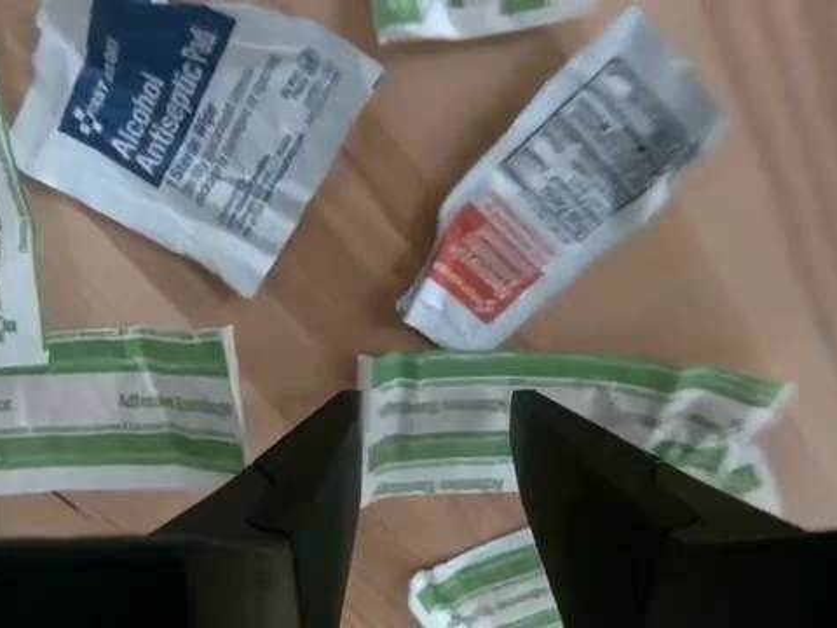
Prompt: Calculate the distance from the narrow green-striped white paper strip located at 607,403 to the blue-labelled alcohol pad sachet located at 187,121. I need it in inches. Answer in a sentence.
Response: The real-world distance between the narrow green-striped white paper strip located at 607,403 and the blue-labelled alcohol pad sachet located at 187,121 is approximately 3.9 in.

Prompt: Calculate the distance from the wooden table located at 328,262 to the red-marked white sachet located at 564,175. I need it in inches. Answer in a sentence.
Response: The real-world distance between the wooden table located at 328,262 and the red-marked white sachet located at 564,175 is approximately 1.8 in.

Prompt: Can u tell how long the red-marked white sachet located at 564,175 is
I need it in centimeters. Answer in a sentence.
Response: At full length, the red-marked white sachet located at 564,175 measures close to 6.6 cm.

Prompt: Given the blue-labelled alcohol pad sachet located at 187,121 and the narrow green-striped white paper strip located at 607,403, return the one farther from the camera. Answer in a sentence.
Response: As for the blue-labelled alcohol pad sachet located at 187,121 and the narrow green-striped white paper strip located at 607,403, the farther away is the narrow green-striped white paper strip.

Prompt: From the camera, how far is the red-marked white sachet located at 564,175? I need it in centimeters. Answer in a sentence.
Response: The distance from the camera to the red-marked white sachet located at 564,175 is 9.9 cm.

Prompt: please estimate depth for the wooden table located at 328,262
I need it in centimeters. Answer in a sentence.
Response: Looking through the camera, the wooden table located at 328,262 is about 10.7 cm away.

